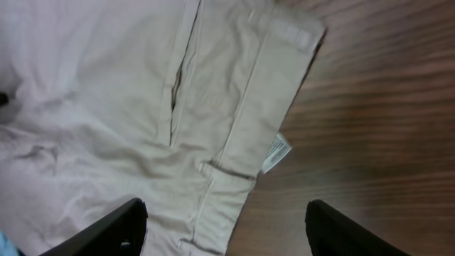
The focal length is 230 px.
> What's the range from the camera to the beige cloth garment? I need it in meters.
Approx. 0.239 m.
